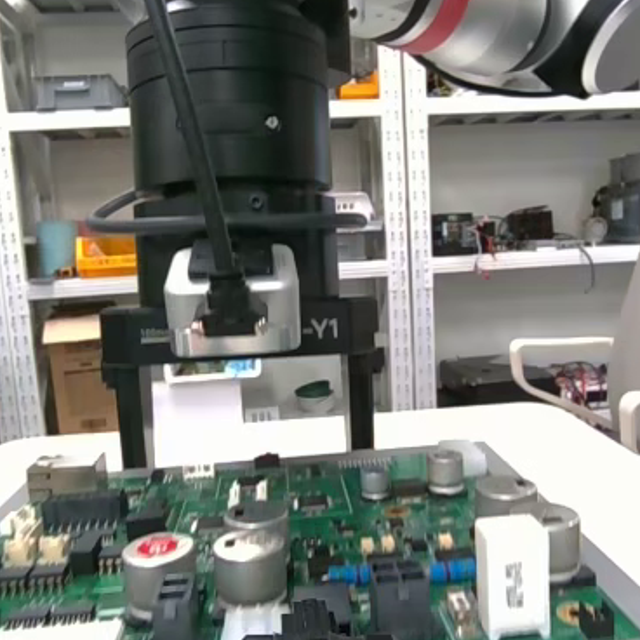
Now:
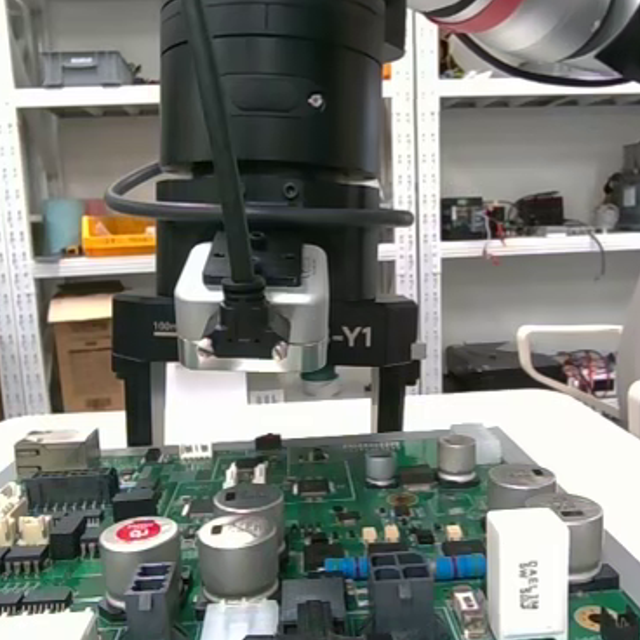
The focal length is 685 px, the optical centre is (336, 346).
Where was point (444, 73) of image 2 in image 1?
[432, 92]
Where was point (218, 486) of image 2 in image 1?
[223, 503]
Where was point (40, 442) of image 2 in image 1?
[51, 466]
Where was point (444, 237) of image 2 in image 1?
[435, 253]
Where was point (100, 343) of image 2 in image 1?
[94, 364]
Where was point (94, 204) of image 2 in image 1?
[84, 225]
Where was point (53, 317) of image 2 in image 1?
[47, 338]
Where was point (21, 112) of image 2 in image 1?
[14, 135]
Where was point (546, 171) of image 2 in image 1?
[535, 185]
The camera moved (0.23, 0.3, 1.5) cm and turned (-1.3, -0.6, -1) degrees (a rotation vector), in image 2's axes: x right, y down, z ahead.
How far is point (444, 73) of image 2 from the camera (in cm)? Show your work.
In image 1: (432, 92)
Lens distortion: small
With the camera's turn undone = (432, 92) rotated by (1.3, 0.6, 1) degrees = (445, 76)
Parallax in y = 76 - 73 = 3 px, too small to triangulate
Estimated depth ≈ 237.4 cm
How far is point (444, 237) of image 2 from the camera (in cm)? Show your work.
In image 1: (435, 253)
Lens distortion: small
With the camera's turn undone = (435, 253) rotated by (1.3, 0.6, 1) degrees = (444, 239)
Parallax in y = 239 - 237 = 2 px, too small to triangulate
Estimated depth ≈ 243.0 cm
